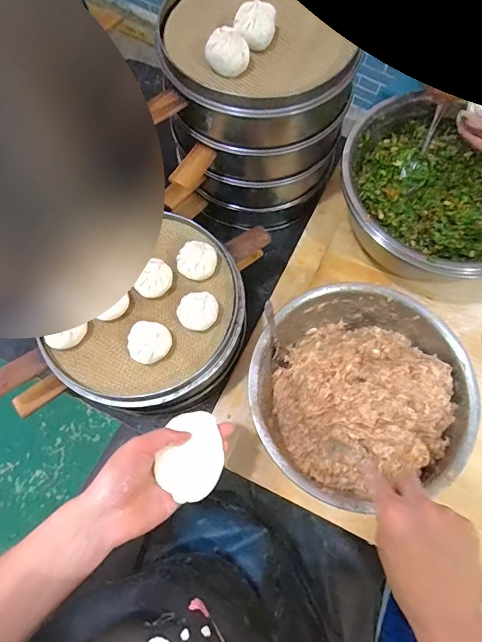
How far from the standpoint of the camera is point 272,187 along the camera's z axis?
58.0cm

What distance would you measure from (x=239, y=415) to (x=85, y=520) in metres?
0.25

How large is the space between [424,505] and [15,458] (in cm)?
128.9

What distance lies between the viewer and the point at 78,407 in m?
1.29

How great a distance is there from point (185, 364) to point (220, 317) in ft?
0.24

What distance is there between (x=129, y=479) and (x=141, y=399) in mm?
114

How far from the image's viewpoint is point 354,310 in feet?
1.79

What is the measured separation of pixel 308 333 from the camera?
56.2 centimetres

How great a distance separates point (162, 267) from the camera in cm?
49.1

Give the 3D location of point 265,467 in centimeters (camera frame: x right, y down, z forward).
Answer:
(3.3, 19.3, 53.1)

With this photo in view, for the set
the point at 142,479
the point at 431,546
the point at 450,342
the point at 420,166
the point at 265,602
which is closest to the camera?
the point at 431,546

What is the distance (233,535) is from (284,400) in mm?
176

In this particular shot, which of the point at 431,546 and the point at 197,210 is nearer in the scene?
the point at 431,546

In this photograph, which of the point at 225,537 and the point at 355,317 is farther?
the point at 355,317

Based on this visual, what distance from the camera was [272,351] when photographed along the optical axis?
1.698 feet

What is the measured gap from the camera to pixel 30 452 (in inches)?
49.39

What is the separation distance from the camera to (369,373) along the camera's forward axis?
1.616 ft

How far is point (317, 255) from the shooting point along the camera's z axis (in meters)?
0.63

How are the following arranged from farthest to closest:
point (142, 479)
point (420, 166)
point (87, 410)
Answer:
point (87, 410) > point (420, 166) > point (142, 479)

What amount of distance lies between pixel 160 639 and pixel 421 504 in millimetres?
225

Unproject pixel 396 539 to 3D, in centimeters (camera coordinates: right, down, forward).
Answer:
(12.5, 17.5, 32.0)

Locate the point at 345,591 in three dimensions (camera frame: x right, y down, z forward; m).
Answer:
(0.130, 0.338, 0.500)

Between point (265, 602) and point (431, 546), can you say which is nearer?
point (431, 546)
